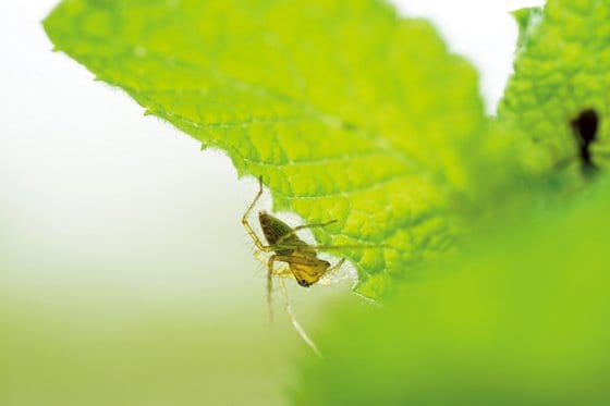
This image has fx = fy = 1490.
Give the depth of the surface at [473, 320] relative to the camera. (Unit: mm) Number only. 51
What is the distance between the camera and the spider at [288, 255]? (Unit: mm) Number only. 136
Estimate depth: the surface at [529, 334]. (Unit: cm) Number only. 5.1
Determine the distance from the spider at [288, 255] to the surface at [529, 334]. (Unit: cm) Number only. 8.6
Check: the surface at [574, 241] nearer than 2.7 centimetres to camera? no
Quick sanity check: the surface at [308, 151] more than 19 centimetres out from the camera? no
